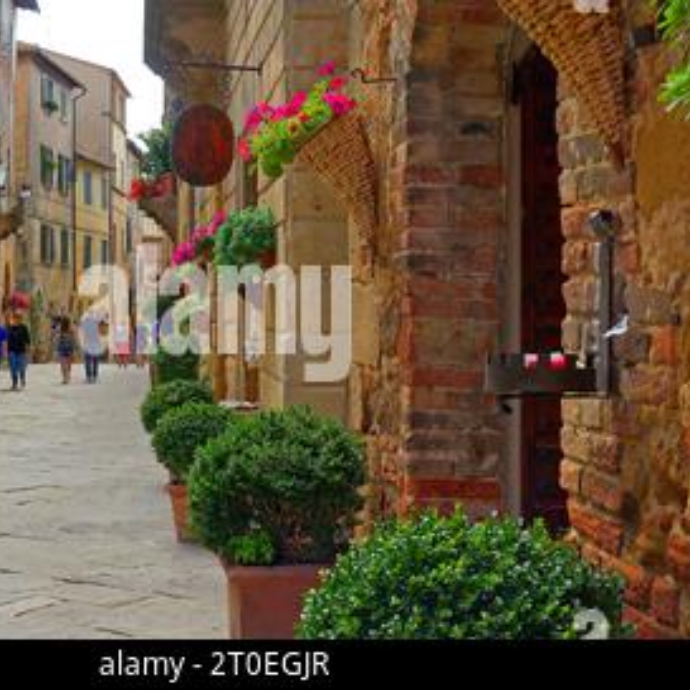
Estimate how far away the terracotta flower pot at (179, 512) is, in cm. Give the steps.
Opposite edges: (175, 482), (186, 542)
True size ≈ 33.2 cm
Size in the image = √((186 − 175)² + (542 − 482)²) = 61 px
Focal length ≈ 1270 px
Distance = focal length × true size / size in the image = 1270 × 33.2 / 61 = 691.2 cm
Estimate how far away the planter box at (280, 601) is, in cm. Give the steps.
Opposite edges: (224, 570), (323, 570)
True size ≈ 33.2 cm
Size in the image = 323 − 224 = 99 px
Distance = focal length × true size / size in the image = 1270 × 33.2 / 99 = 425.9 cm
